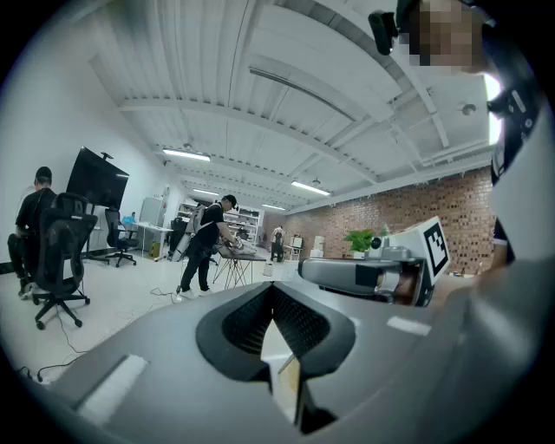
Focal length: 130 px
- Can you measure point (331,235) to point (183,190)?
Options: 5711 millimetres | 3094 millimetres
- 5711 millimetres
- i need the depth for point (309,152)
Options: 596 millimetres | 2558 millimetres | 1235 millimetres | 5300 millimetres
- 2558 millimetres
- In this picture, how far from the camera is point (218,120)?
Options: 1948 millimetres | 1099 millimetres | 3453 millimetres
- 1948 millimetres
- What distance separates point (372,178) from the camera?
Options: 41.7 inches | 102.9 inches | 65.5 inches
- 102.9 inches
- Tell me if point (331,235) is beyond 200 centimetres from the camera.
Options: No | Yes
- Yes
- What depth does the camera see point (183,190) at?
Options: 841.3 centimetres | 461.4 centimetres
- 461.4 centimetres
